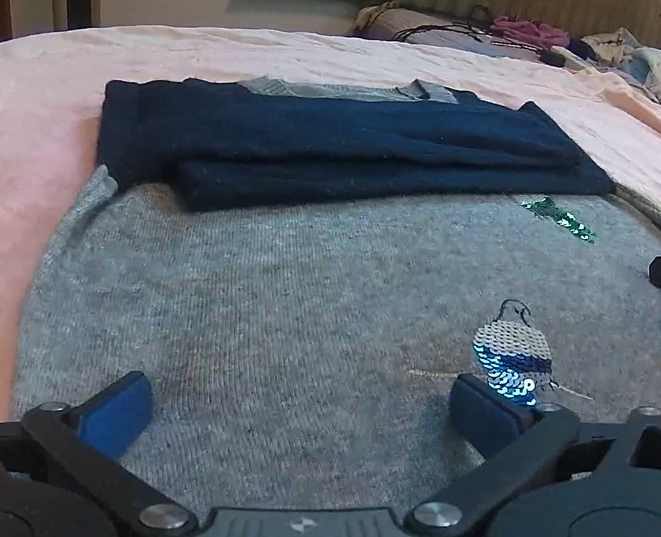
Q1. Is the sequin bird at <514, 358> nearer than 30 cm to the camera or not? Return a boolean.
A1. true

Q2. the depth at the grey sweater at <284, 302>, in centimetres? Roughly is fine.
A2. ~18 cm

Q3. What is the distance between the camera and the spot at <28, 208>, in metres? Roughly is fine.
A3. ~0.21 m

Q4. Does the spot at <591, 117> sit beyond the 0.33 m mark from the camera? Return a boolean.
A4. true

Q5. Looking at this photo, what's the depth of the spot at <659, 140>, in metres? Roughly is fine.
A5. ~0.52 m

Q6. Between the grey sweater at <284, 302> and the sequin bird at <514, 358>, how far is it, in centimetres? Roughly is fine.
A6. ~10 cm

